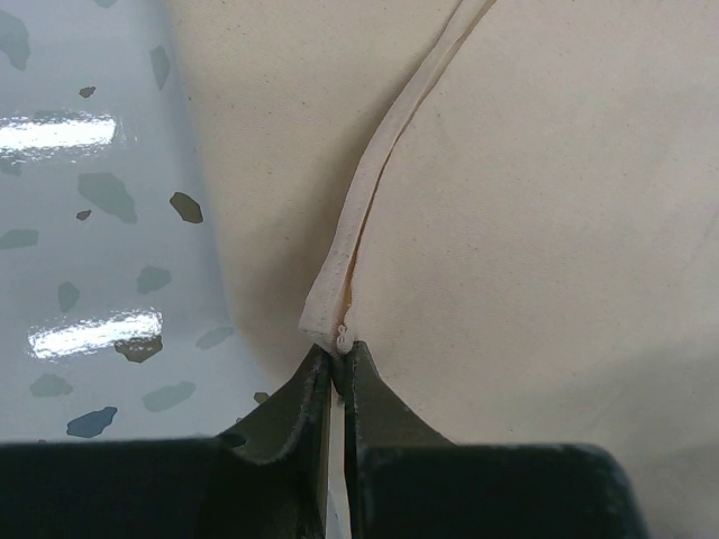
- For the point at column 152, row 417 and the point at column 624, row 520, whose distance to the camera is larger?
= point at column 152, row 417
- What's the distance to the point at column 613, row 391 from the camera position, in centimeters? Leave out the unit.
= 25.4
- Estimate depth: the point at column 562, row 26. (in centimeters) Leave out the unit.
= 18.4
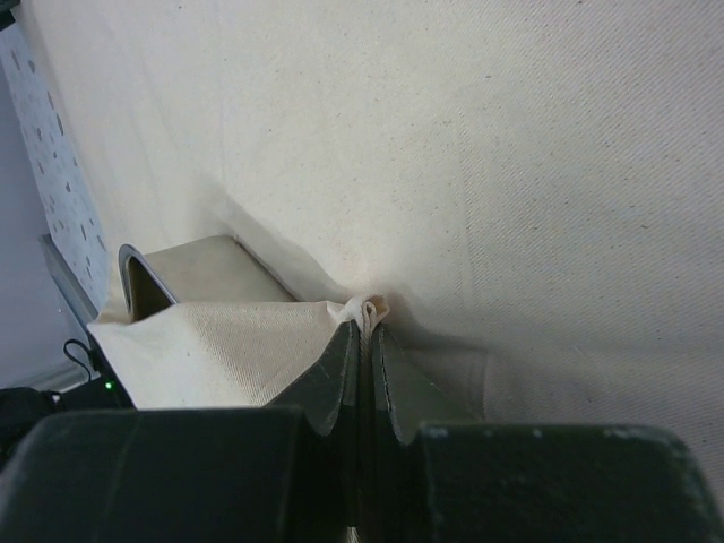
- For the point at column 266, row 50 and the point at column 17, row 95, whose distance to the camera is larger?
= point at column 17, row 95
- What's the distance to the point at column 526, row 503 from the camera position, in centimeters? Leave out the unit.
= 3.0
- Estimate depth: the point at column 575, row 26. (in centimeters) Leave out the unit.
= 8.6
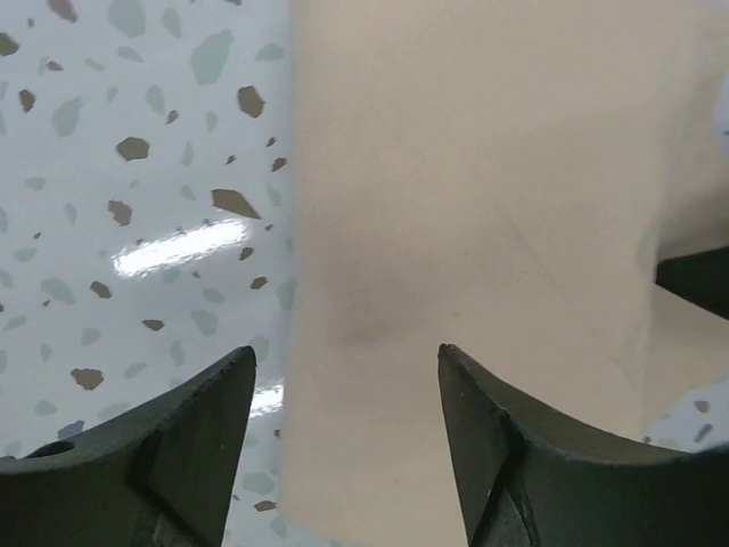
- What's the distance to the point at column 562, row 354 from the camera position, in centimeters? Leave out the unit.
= 25.6
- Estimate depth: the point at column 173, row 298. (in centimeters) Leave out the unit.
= 27.7
